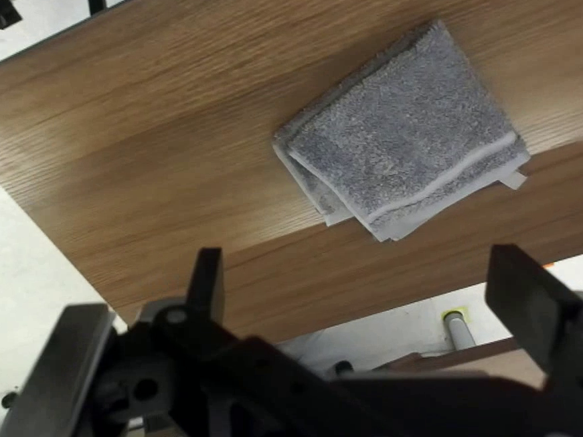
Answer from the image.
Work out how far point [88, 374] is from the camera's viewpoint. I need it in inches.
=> approx. 3.7 inches
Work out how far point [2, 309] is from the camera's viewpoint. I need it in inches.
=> approx. 70.0 inches
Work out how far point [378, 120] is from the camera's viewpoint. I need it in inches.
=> approx. 17.6 inches
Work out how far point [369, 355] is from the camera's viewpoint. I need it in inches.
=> approx. 80.0 inches
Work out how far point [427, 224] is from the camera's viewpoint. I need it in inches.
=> approx. 21.7 inches
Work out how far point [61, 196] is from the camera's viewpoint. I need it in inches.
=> approx. 20.1 inches
